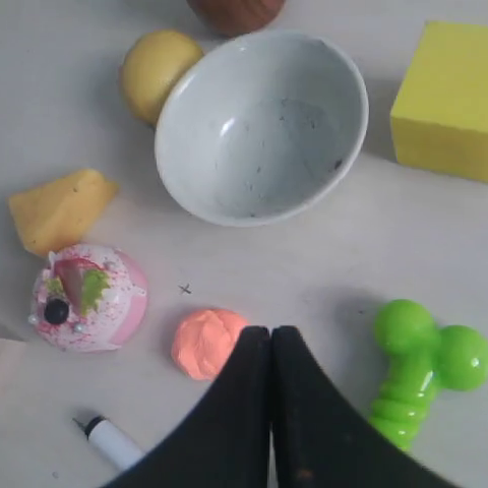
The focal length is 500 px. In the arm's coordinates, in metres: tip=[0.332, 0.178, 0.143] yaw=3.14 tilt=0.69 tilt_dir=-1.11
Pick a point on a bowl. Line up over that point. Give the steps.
Bowl: pixel (261, 127)
Going straight down, the gripper lands at: (368, 358)
Error right in the image ≈ -0.064 m
Error up in the image ≈ 0.147 m
Image right, in the arm's axes = (cos(yaw), sin(yaw)) = (cos(3.14), sin(3.14)) = (-1.000, 0.002)
Image up, in the arm's axes = (-sin(yaw), cos(yaw)) = (-0.002, -1.000)
Move = error right × image right + error up × image up = -0.064 × (-1.000, 0.002) + 0.147 × (-0.002, -1.000) = (0.064, -0.147) m
Goal = tip + move = (0.332, 0.178) + (0.064, -0.147) = (0.396, 0.031) m
Length of the move = √(0.064² + (-0.147)²) = 0.160 m
Lined up to begin with (within 0.02 m)? 0.160 ≥ 0.02, so no
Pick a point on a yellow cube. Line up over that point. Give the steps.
Yellow cube: pixel (461, 107)
Going straight down, the gripper lands at: (368, 358)
Error right in the image ≈ 0.056 m
Error up in the image ≈ 0.122 m
Image right, in the arm's axes = (cos(yaw), sin(yaw)) = (cos(3.14), sin(3.14)) = (-1.000, 0.002)
Image up, in the arm's axes = (-sin(yaw), cos(yaw)) = (-0.002, -1.000)
Move = error right × image right + error up × image up = 0.056 × (-1.000, 0.002) + 0.122 × (-0.002, -1.000) = (-0.056, -0.122) m
Goal = tip + move = (0.332, 0.178) + (-0.056, -0.122) = (0.276, 0.056) m
Length of the move = √((-0.056)² + (-0.122)²) = 0.134 m
Lined up to begin with (within 0.02 m)? 0.134 ≥ 0.02, so no
